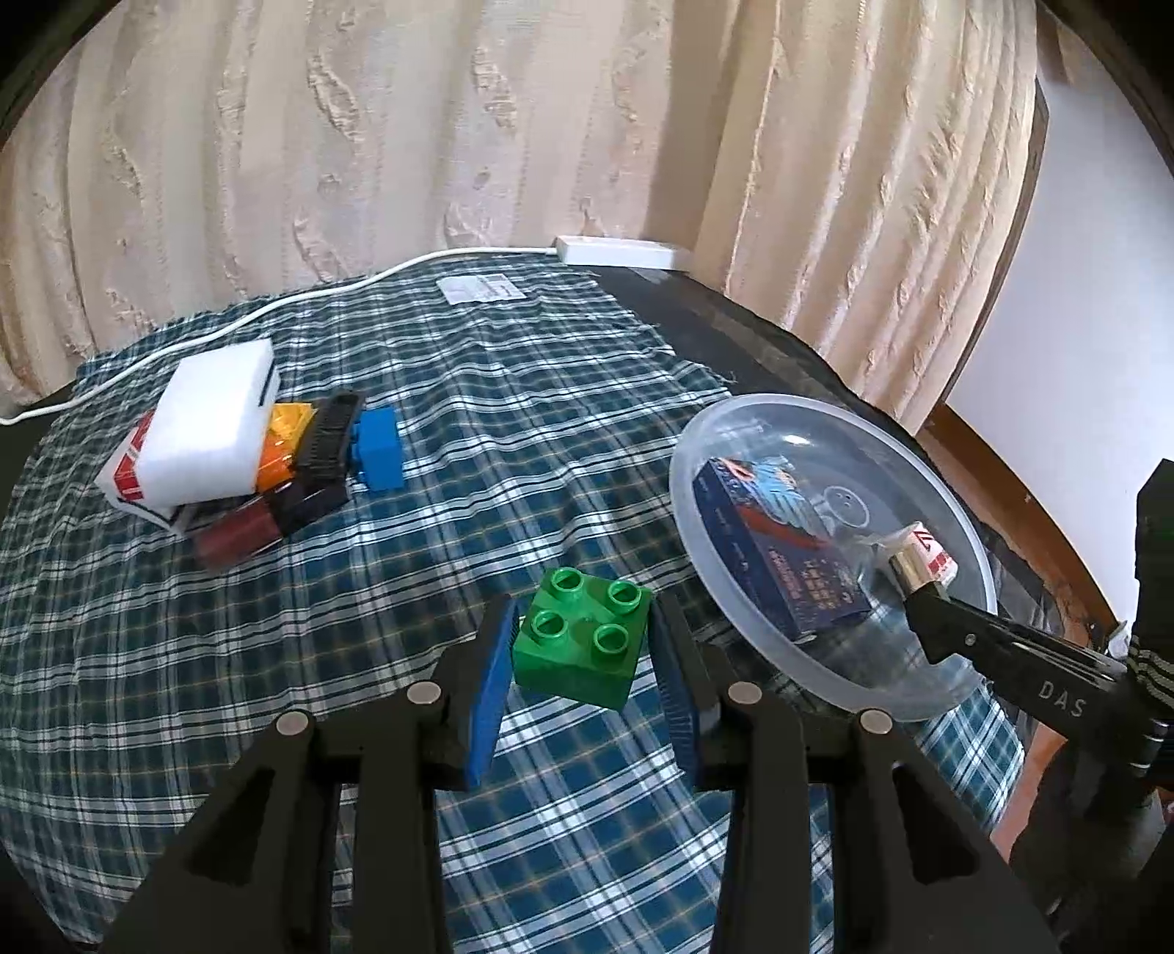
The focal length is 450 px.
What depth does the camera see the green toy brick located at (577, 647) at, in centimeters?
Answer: ~10.7 cm
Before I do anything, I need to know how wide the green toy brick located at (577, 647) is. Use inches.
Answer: ~1.2 in
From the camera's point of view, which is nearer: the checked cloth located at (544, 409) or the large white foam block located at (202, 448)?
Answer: the large white foam block
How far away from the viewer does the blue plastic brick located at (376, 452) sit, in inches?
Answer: ~8.1 in
